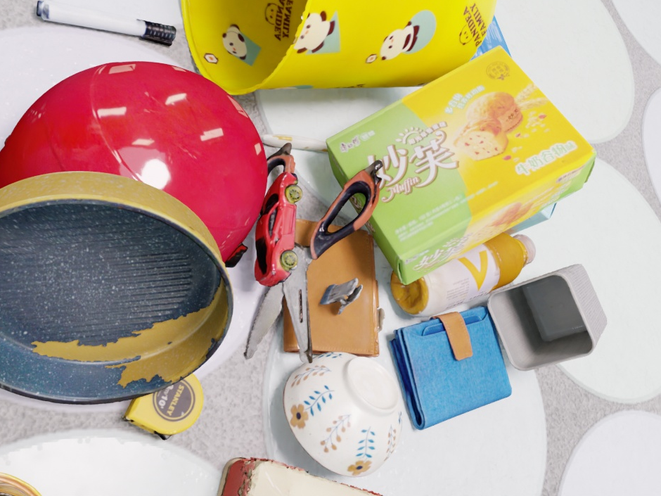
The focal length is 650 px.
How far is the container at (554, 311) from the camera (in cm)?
71.7
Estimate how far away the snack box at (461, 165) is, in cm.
64.0
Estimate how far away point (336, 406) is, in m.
0.54
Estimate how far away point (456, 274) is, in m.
0.67
